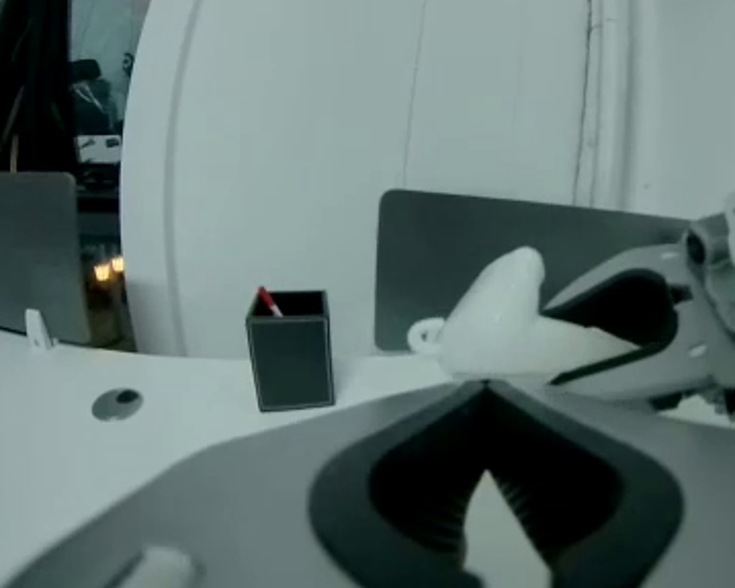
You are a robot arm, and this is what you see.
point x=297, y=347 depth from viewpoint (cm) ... 34.6
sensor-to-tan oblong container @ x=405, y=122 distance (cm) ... not in the image
